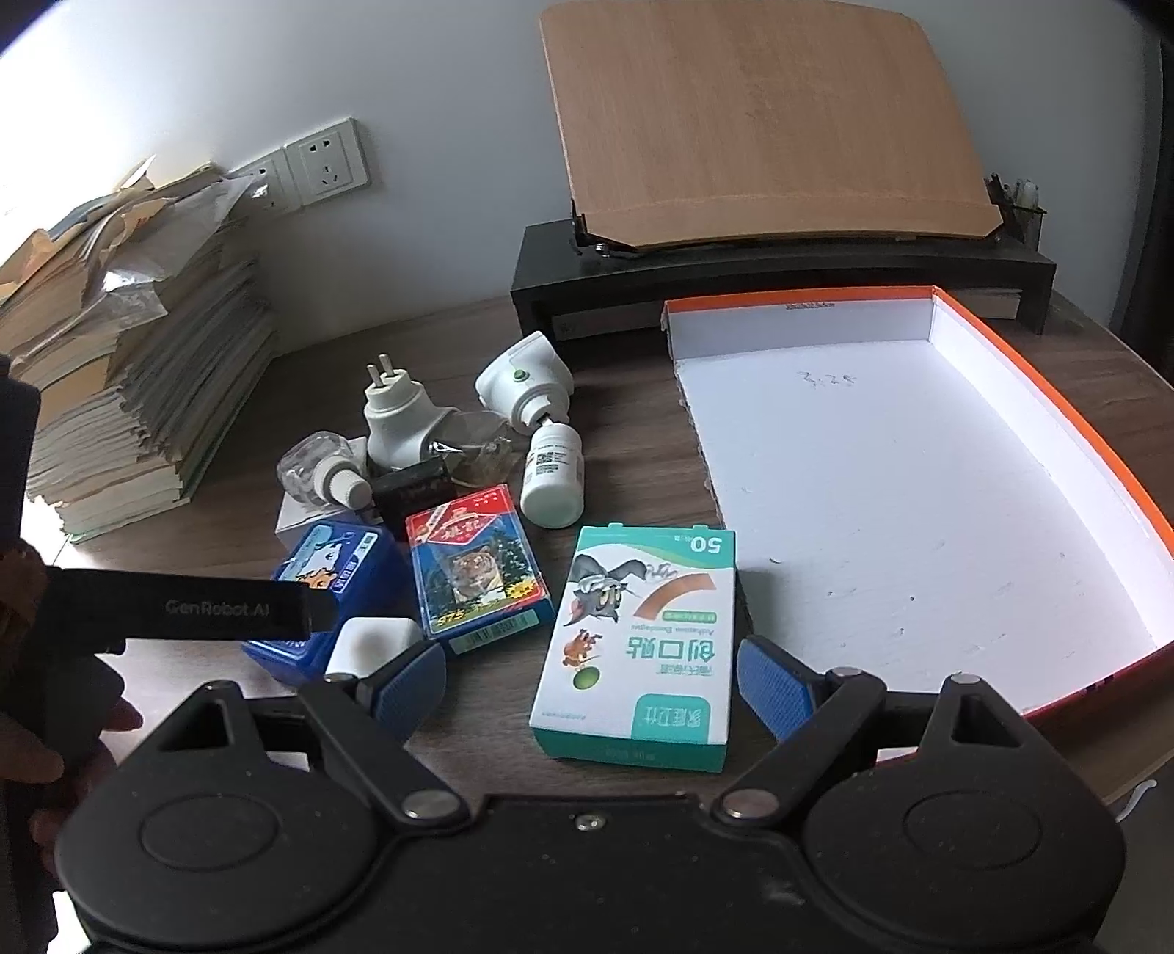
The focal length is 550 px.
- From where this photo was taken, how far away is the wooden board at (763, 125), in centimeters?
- Around 35.0 centimeters
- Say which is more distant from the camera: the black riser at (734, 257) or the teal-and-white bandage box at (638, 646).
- The black riser
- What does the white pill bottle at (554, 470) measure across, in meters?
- Around 0.032 meters
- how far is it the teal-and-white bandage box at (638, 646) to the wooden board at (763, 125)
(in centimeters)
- Around 41.5 centimeters
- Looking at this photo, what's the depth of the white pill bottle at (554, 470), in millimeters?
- Around 280 millimeters
